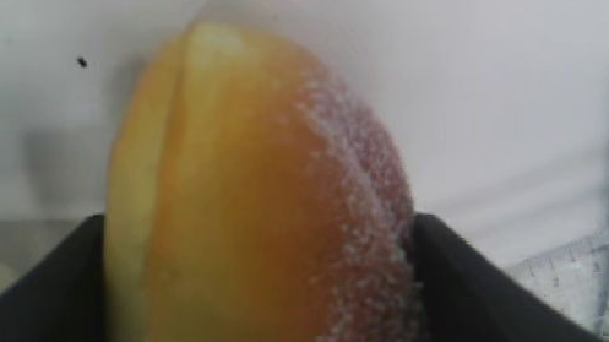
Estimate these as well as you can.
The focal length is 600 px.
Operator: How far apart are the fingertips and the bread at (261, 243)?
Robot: approx 0.039 m
